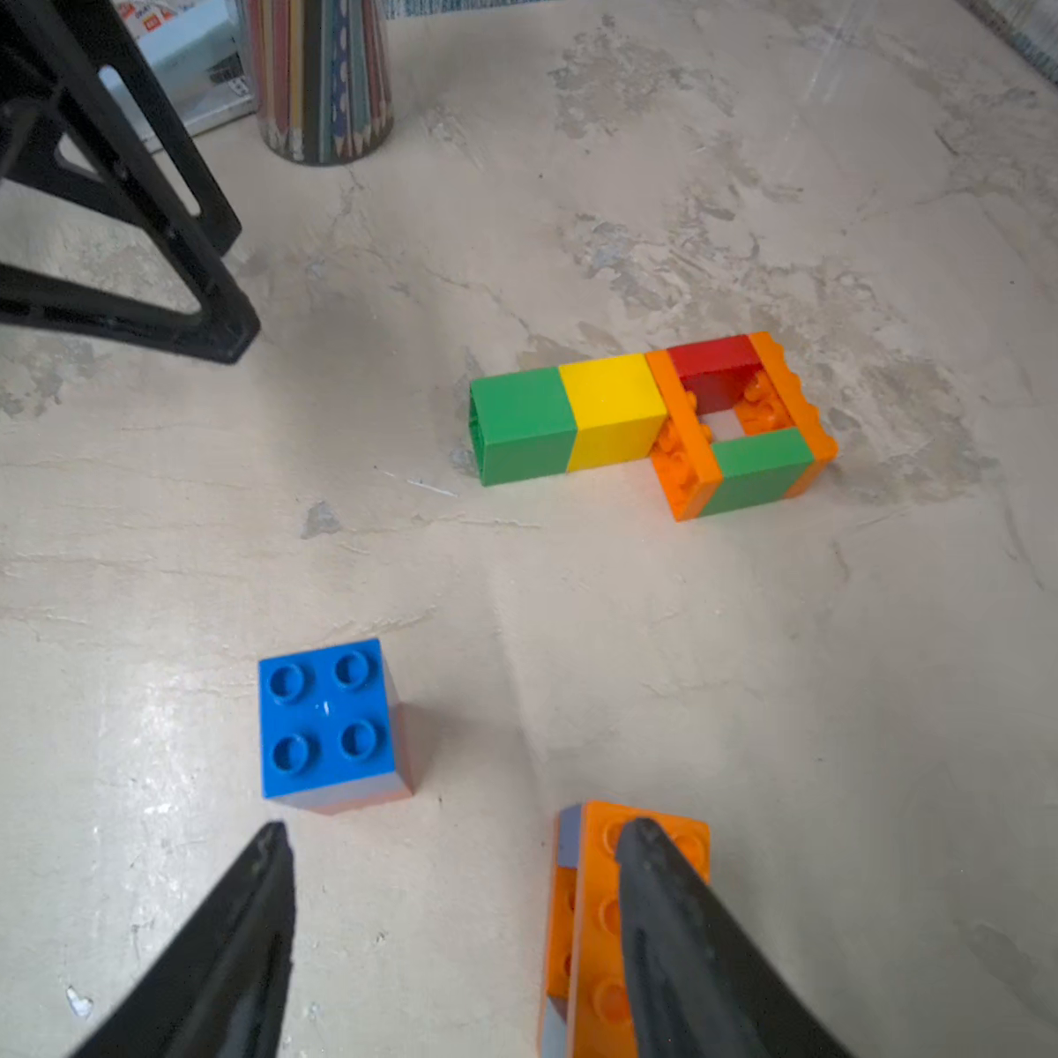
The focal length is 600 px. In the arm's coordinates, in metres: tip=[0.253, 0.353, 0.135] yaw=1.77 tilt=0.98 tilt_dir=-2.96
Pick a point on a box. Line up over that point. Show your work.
Box: pixel (186, 55)
Spot straight below the gripper: (446, 875)
Gap right in the image: about -0.160 m
Gap up in the image: about 0.388 m
Image right, in the arm's axes = (cos(yaw), sin(yaw)) = (cos(1.77), sin(1.77)) = (-0.198, 0.980)
Image up, in the arm's axes = (-sin(yaw), cos(yaw)) = (-0.980, -0.198)
Move = gap right * image right + gap up * image up = -0.160 * (-0.198, 0.980) + 0.388 * (-0.980, -0.198) = (-0.349, -0.234) m
Target = tip + move = (0.253, 0.353) + (-0.349, -0.234) = (-0.096, 0.119) m
Distance to move = sqrt((-0.349)^2 + (-0.234)^2) = 0.420 m
Lined up before the move (within 0.02 m)? 0.420 >= 0.02, so no
